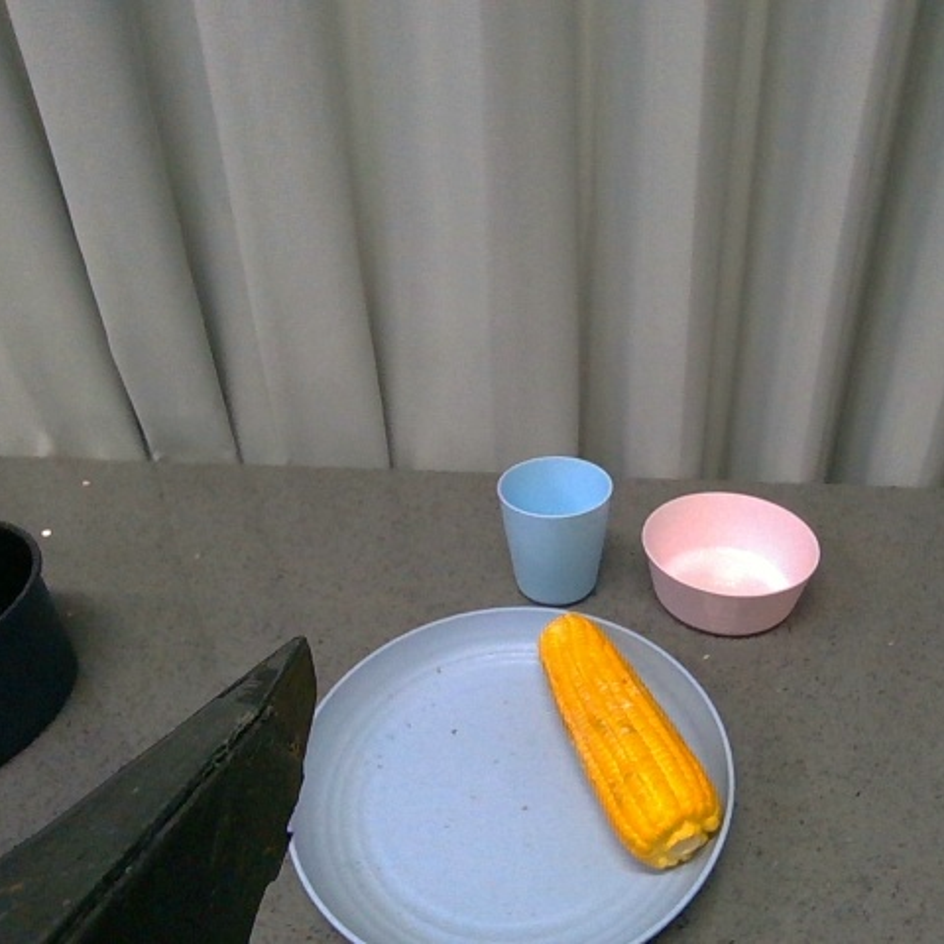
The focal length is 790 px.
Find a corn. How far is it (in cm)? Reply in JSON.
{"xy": [628, 738], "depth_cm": 38.4}
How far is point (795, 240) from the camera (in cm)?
60.8
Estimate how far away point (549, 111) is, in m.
0.556
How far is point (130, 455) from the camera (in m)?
0.741
